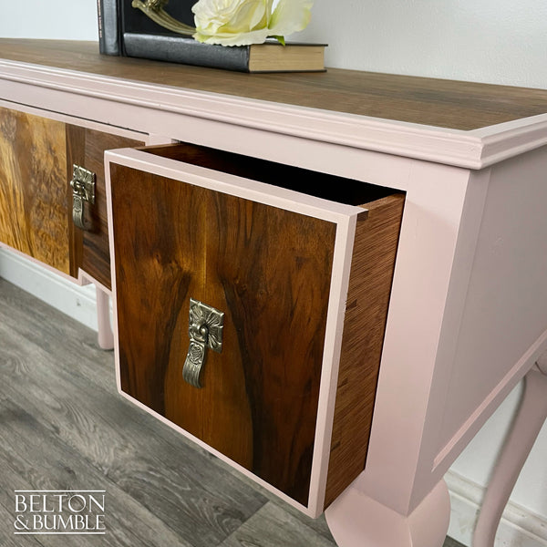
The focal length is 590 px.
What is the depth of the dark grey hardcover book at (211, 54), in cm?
72.8
